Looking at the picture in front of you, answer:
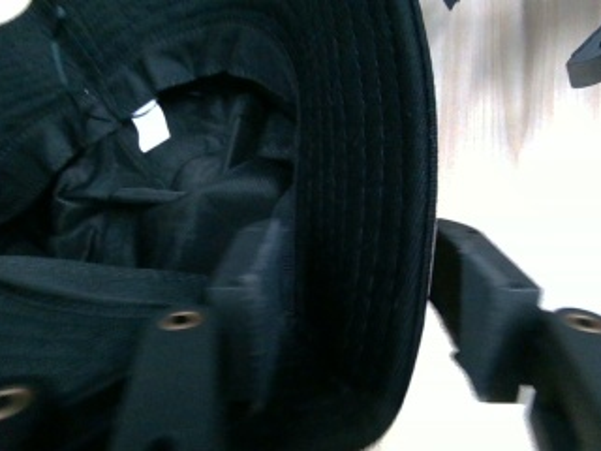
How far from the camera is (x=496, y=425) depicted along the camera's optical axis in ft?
0.573

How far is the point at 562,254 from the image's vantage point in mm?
188

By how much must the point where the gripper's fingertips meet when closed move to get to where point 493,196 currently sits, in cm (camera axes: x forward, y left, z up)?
(9.0, -8.3, 2.2)

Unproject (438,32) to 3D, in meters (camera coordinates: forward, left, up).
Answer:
(0.237, -0.082, 0.114)

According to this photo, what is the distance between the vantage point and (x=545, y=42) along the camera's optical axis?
0.723ft

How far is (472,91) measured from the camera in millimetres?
222

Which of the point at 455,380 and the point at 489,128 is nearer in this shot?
the point at 455,380

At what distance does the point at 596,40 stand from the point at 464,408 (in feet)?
0.516

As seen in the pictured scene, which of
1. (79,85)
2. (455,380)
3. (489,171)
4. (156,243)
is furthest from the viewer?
(79,85)

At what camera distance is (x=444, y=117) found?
22.1cm

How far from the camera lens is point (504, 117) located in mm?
214

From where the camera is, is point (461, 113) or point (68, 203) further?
point (68, 203)

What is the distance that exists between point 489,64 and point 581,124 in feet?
0.193

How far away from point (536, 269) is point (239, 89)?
192 millimetres

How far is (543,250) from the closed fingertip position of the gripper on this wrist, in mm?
128

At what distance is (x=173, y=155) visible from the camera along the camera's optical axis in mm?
256

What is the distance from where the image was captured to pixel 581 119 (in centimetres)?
20.4

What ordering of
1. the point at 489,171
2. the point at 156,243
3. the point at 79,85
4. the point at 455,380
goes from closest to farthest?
the point at 455,380 → the point at 489,171 → the point at 156,243 → the point at 79,85

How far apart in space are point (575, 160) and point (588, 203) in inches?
0.92

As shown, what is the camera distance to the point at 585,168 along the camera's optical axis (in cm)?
19.6

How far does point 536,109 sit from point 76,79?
0.271 meters

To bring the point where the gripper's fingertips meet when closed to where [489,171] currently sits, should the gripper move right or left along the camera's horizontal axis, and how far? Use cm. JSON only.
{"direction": "right", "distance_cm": 8.3}

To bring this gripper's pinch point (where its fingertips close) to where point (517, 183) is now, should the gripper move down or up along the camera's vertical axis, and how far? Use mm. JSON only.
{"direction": "up", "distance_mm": 29}

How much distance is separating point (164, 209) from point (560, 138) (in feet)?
0.721

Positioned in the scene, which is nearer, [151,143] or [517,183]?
[517,183]

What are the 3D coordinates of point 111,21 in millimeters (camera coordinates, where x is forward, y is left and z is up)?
(243, 110, 119)

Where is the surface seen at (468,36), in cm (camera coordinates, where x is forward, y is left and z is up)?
(23.2, -9.8, 11.0)
